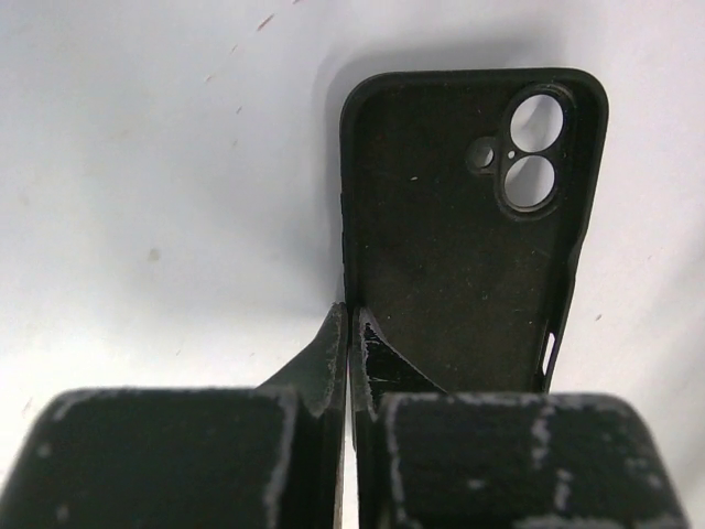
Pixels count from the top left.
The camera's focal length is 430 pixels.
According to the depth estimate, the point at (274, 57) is 11.3 cm from the camera.
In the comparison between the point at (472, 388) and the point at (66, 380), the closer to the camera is the point at (66, 380).
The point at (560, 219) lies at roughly 15.2 cm from the camera.
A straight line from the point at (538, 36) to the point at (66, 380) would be 18.2 cm long.
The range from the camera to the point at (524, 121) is 13.6 cm.
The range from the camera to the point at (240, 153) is 12.1 cm.
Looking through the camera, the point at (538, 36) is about 12.7 cm away.
